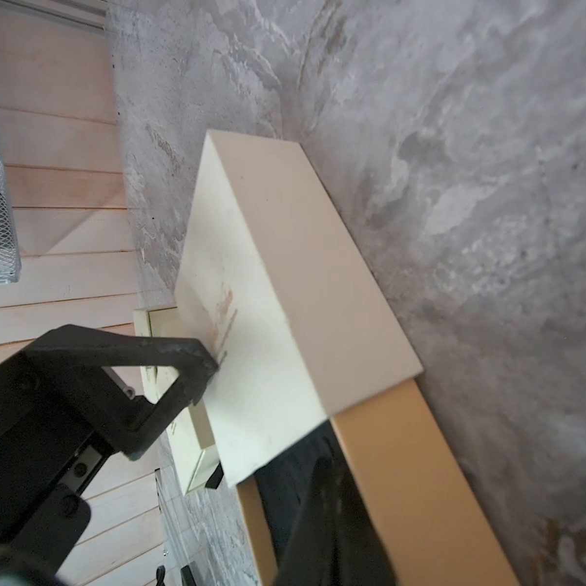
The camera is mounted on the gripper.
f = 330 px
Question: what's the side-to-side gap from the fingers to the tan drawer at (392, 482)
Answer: Right by 1.2 centimeters

